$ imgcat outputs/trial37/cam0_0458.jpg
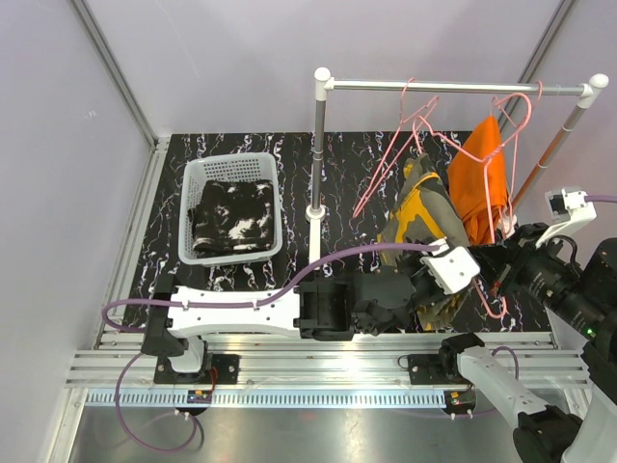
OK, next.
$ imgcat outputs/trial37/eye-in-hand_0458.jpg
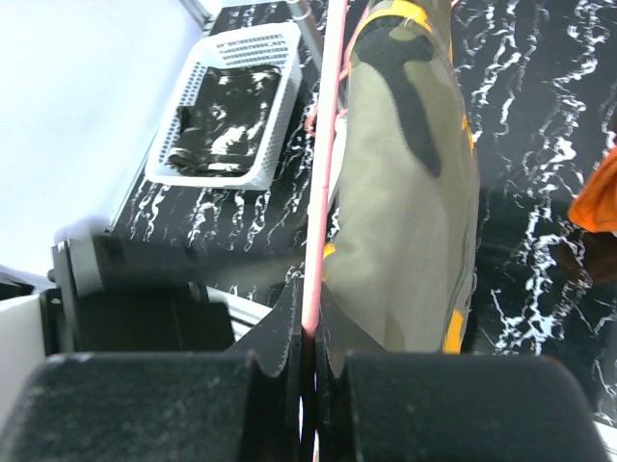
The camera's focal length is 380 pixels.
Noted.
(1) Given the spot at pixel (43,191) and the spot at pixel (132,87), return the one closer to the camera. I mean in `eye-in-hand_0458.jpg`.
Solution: the spot at pixel (43,191)
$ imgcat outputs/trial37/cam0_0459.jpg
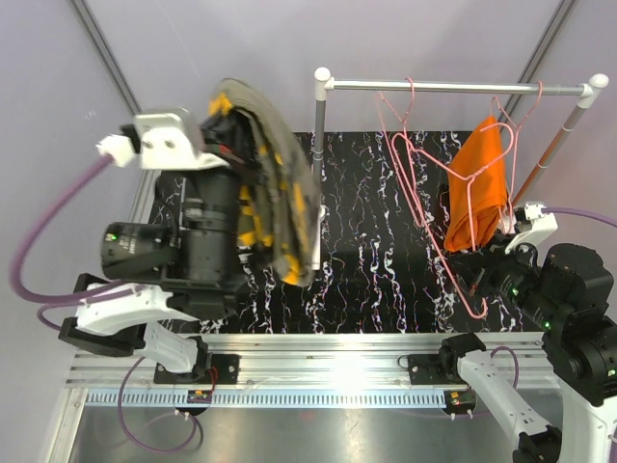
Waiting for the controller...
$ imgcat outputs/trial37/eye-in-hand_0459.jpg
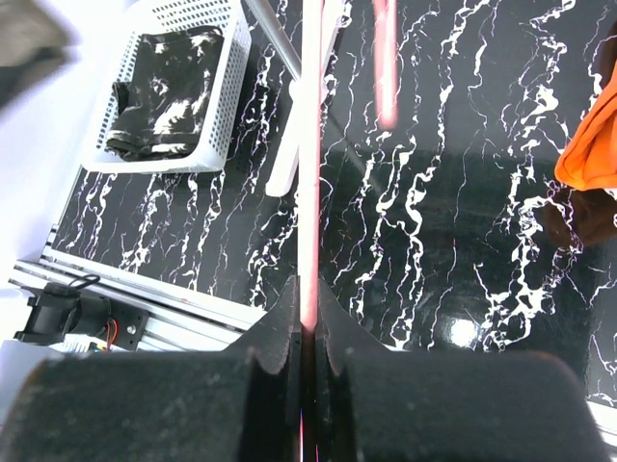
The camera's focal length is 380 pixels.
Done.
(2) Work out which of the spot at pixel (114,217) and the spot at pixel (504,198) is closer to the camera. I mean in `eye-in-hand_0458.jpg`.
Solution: the spot at pixel (504,198)
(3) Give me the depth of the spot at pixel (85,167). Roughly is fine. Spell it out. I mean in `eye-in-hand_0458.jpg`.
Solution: eighty-seven centimetres
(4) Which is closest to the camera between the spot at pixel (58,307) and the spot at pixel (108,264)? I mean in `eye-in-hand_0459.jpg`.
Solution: the spot at pixel (58,307)
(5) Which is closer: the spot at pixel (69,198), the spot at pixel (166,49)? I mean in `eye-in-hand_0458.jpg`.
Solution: the spot at pixel (69,198)
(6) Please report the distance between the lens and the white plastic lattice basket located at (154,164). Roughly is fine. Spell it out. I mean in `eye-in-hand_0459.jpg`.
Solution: fifty-seven centimetres
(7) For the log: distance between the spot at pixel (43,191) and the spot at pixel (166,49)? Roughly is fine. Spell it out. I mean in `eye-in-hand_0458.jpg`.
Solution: forty-eight centimetres
